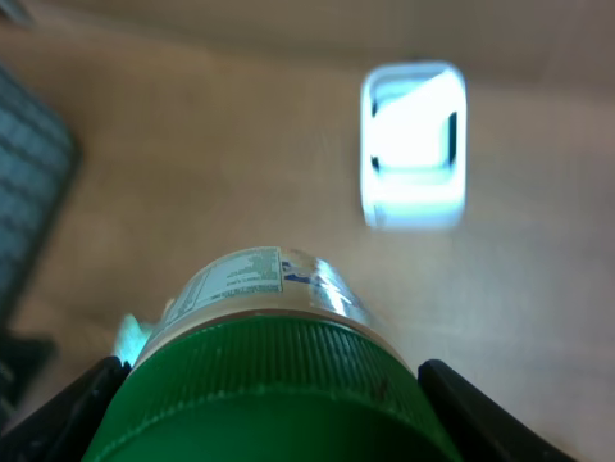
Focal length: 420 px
- the spot at pixel (481,285) depth beyond the spot at pixel (235,377) (millimetres): 331
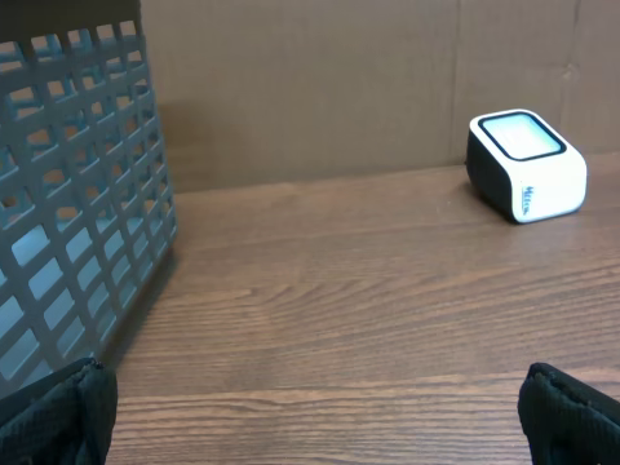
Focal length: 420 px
- the spot at pixel (288,349) depth beyond the spot at pixel (75,425) (millimetres): 250
